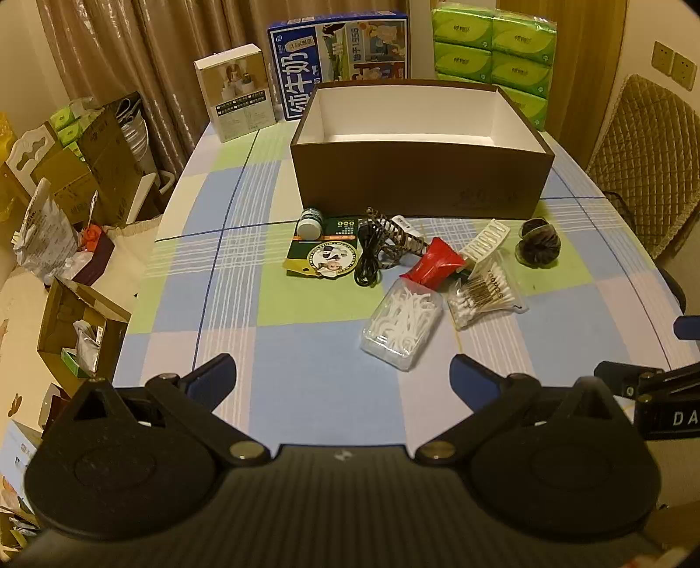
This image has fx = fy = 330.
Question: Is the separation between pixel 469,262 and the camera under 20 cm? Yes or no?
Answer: no

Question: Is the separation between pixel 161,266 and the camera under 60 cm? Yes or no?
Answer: yes

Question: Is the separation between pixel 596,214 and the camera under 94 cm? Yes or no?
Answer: yes

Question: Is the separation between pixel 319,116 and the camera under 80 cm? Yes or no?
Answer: yes

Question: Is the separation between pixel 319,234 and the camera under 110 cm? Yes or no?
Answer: yes

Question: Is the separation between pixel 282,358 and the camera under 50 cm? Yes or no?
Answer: yes

